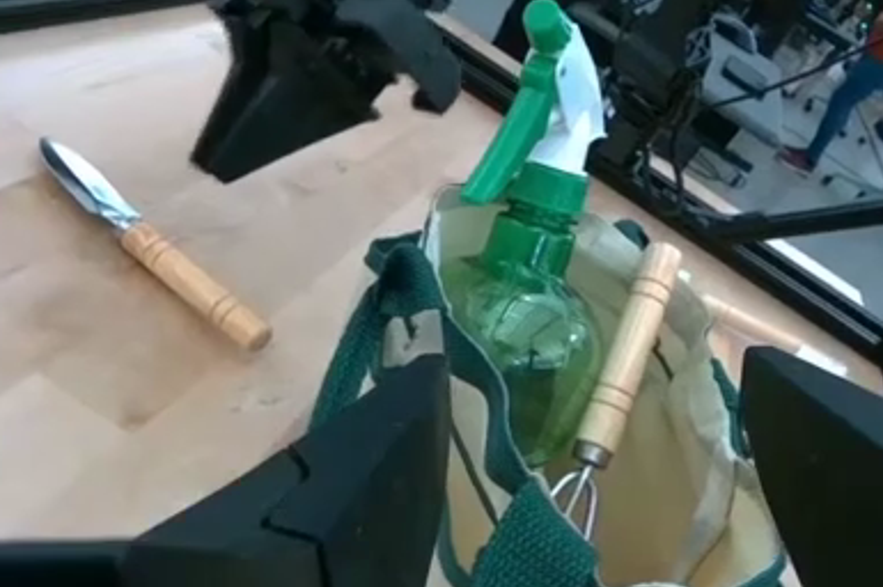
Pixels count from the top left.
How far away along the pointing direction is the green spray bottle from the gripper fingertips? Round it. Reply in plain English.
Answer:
It's 16 centimeters.
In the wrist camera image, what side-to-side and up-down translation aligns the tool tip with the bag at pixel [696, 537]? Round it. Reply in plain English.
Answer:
Move 5 centimeters to the right and 14 centimeters down to align with the bag.
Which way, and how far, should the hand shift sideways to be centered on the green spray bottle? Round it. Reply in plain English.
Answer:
Approximately 1 centimeter to the left.
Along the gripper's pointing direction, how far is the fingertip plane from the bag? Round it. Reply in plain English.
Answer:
12 centimeters from the fingertips.
